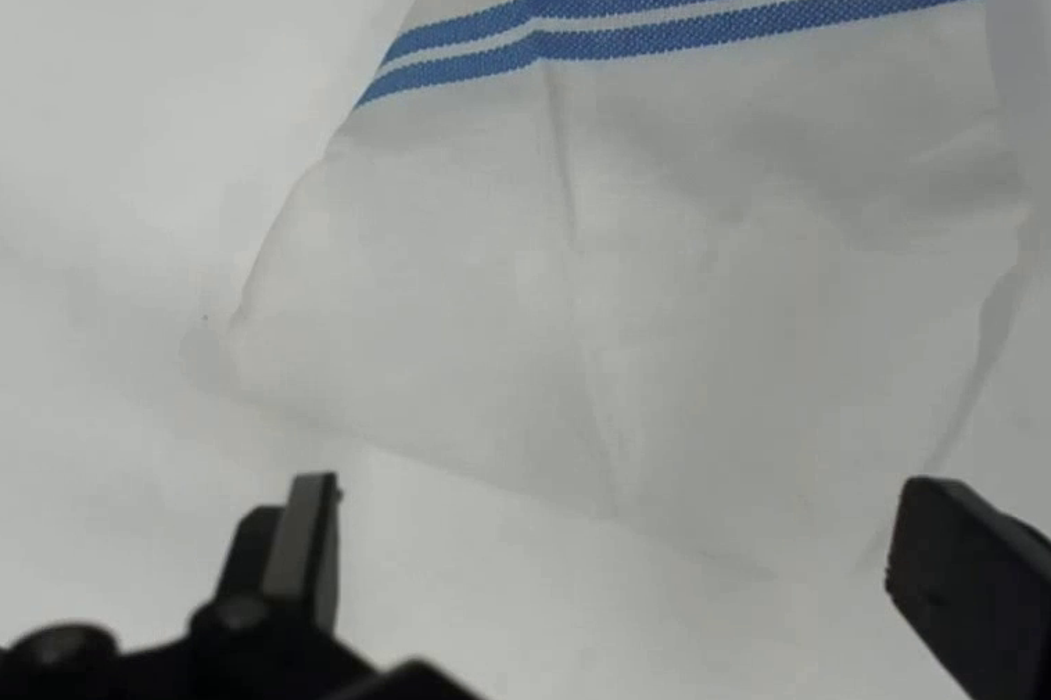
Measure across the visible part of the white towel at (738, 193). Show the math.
Actual size ≈ 21.4 cm
Edge pixels: (378, 73), (996, 279)
Size in pixels = √((996 - 378)² + (279 - 73)²) = 651 px
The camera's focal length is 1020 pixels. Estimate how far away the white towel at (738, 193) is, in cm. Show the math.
Depth = focal length × actual size / size in pixels = 1020 × 21.4 / 651 = 33.5 cm
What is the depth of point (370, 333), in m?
0.38
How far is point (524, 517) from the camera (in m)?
0.42
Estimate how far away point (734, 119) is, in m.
0.32
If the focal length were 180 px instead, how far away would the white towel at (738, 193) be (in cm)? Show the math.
Depth = focal length × actual size / size in pixels = 180 × 21.4 / 651 = 5.9 cm
